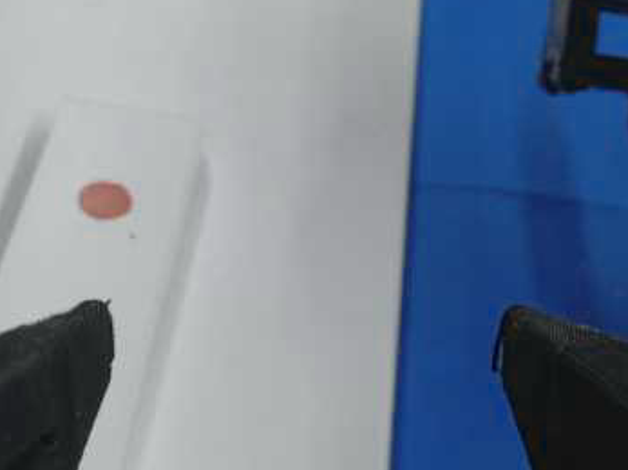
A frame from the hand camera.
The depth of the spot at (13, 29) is 50.2 centimetres.
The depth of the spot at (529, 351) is 15.1 centimetres.
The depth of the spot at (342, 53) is 51.6 centimetres.
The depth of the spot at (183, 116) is 47.8 centimetres.
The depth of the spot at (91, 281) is 39.3 centimetres.
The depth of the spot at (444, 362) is 41.6 centimetres.
